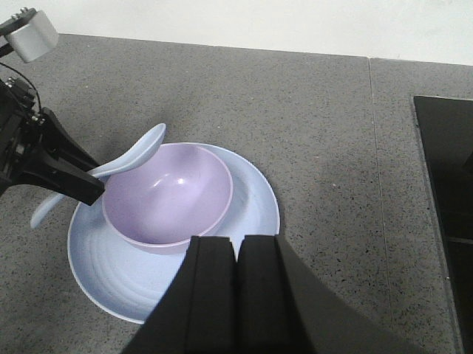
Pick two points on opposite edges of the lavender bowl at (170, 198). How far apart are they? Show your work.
True size ≈ 13.0 cm
Edges: (117, 232), (225, 165)
Size in the image = √((225 − 117)² + (232 − 165)²) = 127 px
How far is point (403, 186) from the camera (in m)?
0.450
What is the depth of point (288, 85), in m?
0.590
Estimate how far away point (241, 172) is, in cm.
44.1
